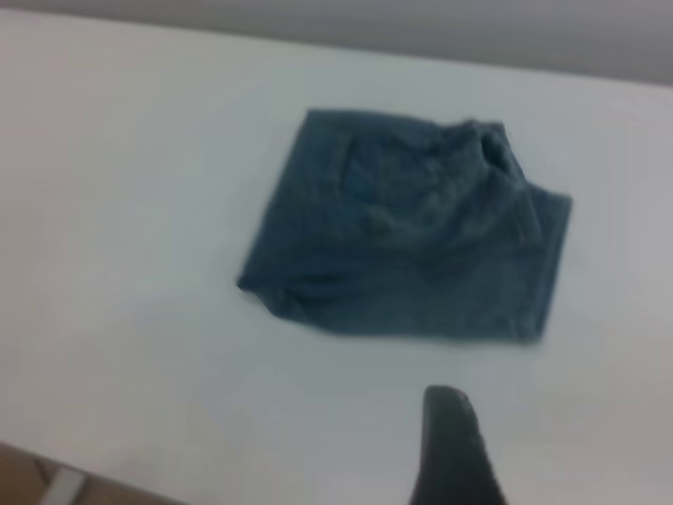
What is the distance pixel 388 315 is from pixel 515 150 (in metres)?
0.256

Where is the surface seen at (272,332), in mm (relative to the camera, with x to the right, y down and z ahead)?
(-53, 68, 582)

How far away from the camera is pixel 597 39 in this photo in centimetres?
75.9

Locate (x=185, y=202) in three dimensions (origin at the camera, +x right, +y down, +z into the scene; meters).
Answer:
(-0.158, -0.061, 0.696)

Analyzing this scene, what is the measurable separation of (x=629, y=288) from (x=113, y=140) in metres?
0.588

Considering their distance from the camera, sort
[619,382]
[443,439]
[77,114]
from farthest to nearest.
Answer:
[77,114] → [619,382] → [443,439]

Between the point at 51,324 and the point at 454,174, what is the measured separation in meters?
0.402

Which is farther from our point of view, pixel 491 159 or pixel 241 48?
pixel 241 48

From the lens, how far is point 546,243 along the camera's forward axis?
1.949 ft

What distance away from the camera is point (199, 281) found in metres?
0.626

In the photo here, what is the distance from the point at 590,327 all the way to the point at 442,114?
0.309 metres

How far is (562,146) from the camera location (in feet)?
2.254

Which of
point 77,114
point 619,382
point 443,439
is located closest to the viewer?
point 443,439

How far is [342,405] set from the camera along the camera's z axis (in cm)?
53.2

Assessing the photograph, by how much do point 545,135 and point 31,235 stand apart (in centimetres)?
56.5

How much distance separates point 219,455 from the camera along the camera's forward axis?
0.517m

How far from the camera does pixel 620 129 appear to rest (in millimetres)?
693

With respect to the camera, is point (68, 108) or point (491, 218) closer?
point (491, 218)

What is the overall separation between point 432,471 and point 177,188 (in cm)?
65.3

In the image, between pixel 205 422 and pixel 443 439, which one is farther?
pixel 205 422

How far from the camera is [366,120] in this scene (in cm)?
67.1

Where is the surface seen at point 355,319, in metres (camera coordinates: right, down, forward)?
(0.022, 0.054, 0.568)

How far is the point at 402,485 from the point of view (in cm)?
48.8
